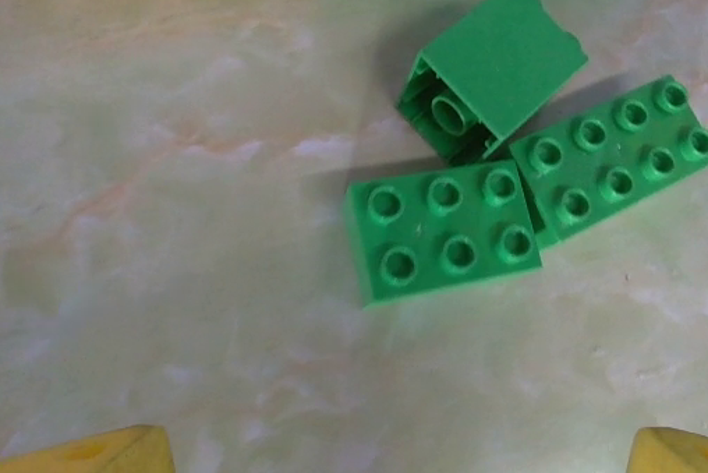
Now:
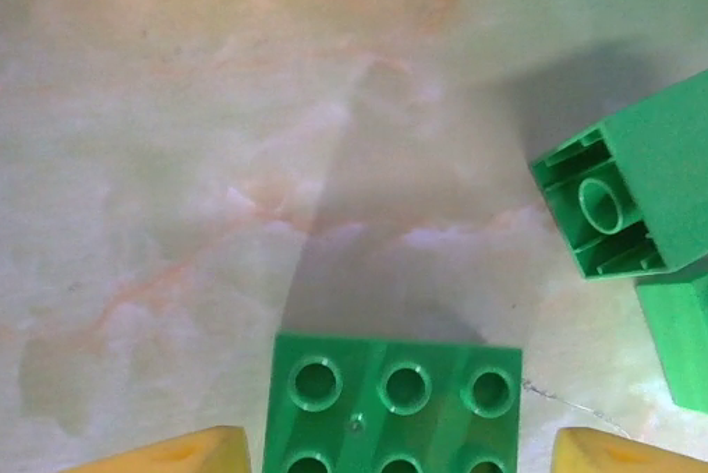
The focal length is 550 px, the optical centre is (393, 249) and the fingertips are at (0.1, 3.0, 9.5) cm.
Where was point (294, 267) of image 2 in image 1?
[210, 177]
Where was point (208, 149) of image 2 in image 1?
[134, 99]
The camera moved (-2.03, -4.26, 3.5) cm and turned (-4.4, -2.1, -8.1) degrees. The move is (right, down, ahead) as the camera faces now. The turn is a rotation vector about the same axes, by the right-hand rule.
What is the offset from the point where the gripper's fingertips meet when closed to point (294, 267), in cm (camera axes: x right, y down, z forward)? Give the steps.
Match in image 1: (210, 177)
Lens distortion: small
Without the rotation = (210, 177) rotated by (4.4, 2.1, 8.1) degrees = (244, 111)
Disparity in y = 111 - 267 = -156 px
Pixels from centre = 111 - 249 = -138 px
Depth = (focal length * move down - pixels from centre * move ahead) / disparity = (550 * (-4.26) - (-138) * 3.5) / (-156) = (-2343 - (-483)) / (-156) = -1860 / (-156) = 11.9 cm
Right of the camera = (x - centre x) * depth / focal length = (294 - 393) * 11.9 / 550 = -2.1 cm
Down from the camera = (y - centre y) * depth / focal length = (267 - 249) * 11.9 / 550 = 0.4 cm
From the fingertips = (right, down, depth) - fingertips = (-2.1, 0.4, 11.9) - (0.1, 3.0, 9.5) = (-2.2, -2.6, 2.4) cm
If I closed now, would that point be between the fingertips? no
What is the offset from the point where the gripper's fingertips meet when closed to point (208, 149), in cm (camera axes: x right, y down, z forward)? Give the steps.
Match in image 1: (134, 99)
Lens distortion: small
Without the rotation = (134, 99) rotated by (4.4, 2.1, 8.1) degrees = (178, 21)
Disparity in y = 21 - 149 = -128 px
Pixels from centre = 21 - 249 = -228 px
Depth = (focal length * move down - pixels from centre * move ahead) / disparity = (550 * (-4.26) - (-228) * 3.5) / (-128) = (-2343 - (-798)) / (-128) = -1545 / (-128) = 12.1 cm
Right of the camera = (x - centre x) * depth / focal length = (208 - 393) * 12.1 / 550 = -4.1 cm
Down from the camera = (y - centre y) * depth / focal length = (149 - 249) * 12.1 / 550 = -2.2 cm
From the fingertips = (right, down, depth) - fingertips = (-4.1, -2.2, 12.1) - (0.1, 3.0, 9.5) = (-4.2, -5.2, 2.6) cm
If I closed now, would that point be between the fingertips? no
